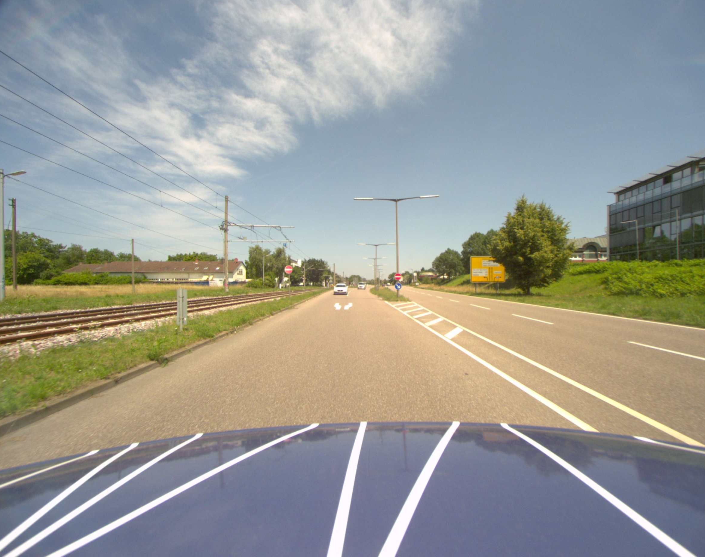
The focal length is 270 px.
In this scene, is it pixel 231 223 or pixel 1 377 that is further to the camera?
pixel 231 223

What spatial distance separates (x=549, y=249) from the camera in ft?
76.1

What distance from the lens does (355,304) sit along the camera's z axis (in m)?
20.6

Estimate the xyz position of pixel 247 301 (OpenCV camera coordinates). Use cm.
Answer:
(-826, 186, 2204)

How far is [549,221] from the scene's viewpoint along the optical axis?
25.8 metres

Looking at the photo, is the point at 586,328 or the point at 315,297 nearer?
the point at 586,328

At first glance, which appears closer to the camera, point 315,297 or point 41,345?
point 41,345

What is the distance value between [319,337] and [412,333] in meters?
3.06

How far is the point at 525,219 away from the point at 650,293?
35.1 ft

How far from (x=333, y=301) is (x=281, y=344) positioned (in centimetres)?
1681

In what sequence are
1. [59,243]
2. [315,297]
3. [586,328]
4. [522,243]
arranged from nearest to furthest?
[586,328], [522,243], [315,297], [59,243]

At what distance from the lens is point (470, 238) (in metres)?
60.1

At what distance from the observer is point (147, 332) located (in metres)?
8.09

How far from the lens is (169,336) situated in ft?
25.8

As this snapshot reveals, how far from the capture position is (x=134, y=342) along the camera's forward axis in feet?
23.1

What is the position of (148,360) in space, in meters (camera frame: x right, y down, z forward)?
(-3.96, 1.61, 5.49)

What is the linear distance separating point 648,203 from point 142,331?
2216 inches

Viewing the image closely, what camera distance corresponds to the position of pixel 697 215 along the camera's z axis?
1188 inches

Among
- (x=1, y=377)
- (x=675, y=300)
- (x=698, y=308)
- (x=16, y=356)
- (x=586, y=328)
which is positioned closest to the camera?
(x=1, y=377)

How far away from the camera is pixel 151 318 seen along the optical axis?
11683 millimetres

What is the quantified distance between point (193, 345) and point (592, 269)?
128 ft

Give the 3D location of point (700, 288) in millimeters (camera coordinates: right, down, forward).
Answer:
(23174, 643, 17170)

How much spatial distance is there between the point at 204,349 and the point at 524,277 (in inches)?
1107
